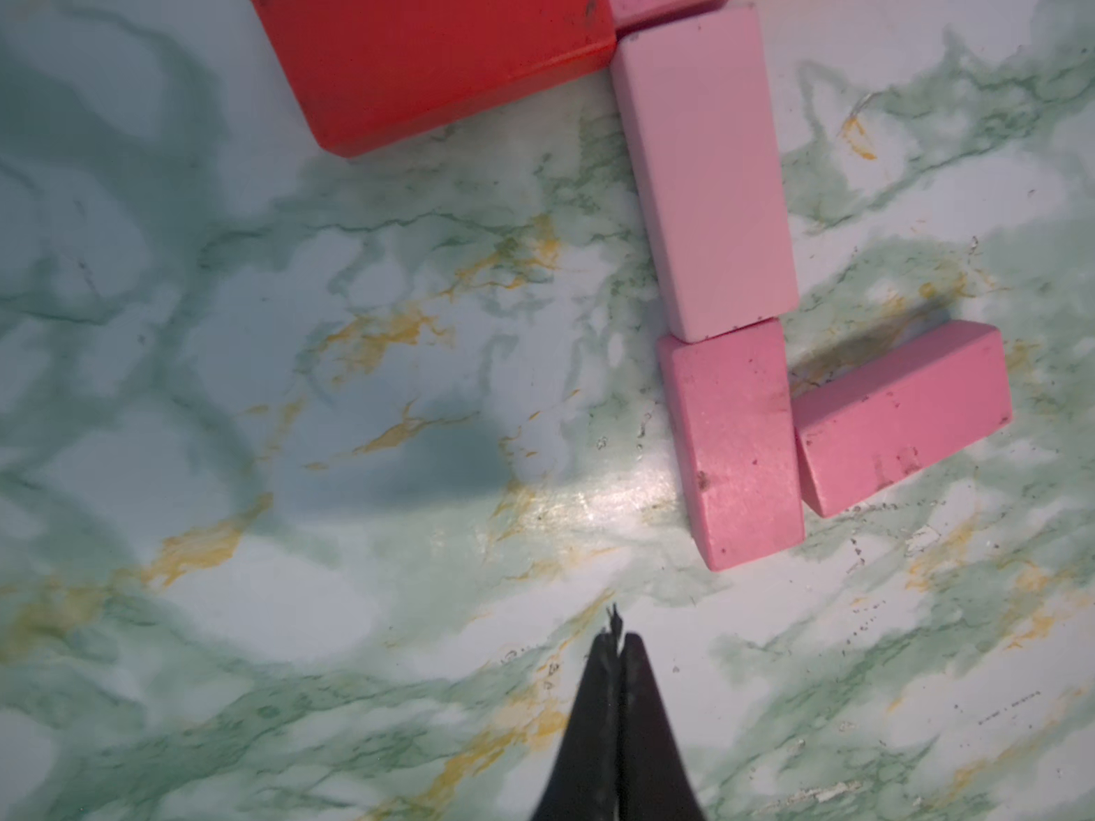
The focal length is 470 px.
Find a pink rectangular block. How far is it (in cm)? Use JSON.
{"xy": [728, 393], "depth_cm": 11.6}
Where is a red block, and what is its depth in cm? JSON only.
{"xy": [393, 68], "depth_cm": 8.8}
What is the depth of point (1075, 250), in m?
0.14
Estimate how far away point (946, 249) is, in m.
0.13
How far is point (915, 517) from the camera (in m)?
0.15
